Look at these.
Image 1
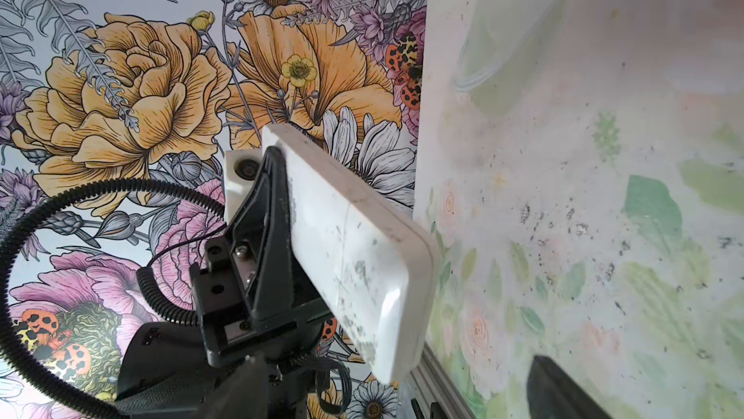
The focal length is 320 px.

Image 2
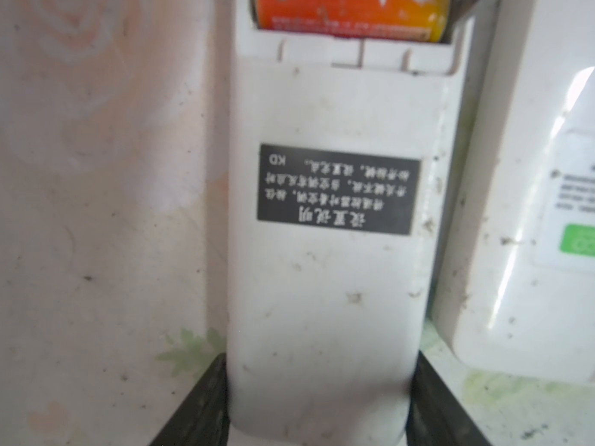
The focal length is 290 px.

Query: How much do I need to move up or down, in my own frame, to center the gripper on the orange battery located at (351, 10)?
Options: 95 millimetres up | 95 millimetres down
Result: 95 millimetres up
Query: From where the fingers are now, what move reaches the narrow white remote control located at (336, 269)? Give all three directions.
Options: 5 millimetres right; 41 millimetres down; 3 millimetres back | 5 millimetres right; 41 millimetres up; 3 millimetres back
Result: 5 millimetres right; 41 millimetres up; 3 millimetres back
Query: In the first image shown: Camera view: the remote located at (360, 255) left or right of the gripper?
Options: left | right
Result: left
